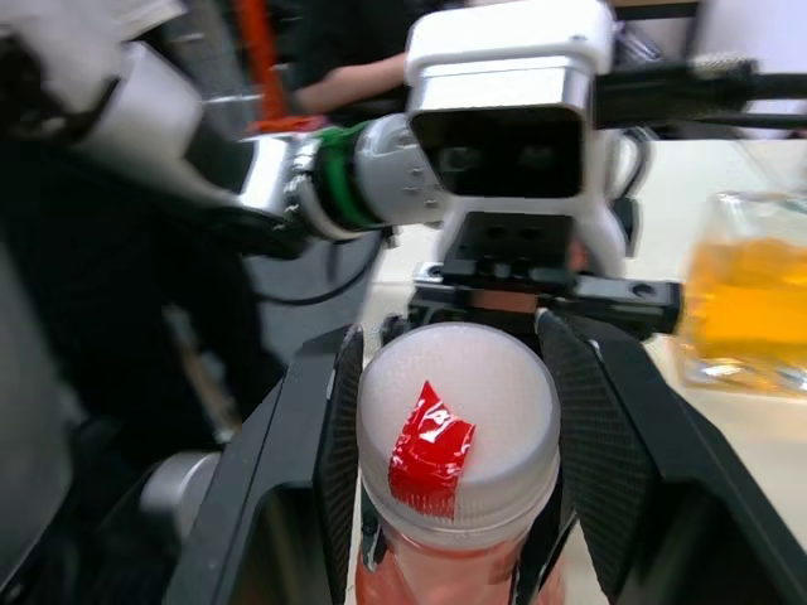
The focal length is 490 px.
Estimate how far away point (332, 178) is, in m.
0.26
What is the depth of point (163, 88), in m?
0.25
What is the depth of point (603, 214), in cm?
15.0
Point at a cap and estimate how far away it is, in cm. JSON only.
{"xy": [454, 429], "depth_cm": 8.5}
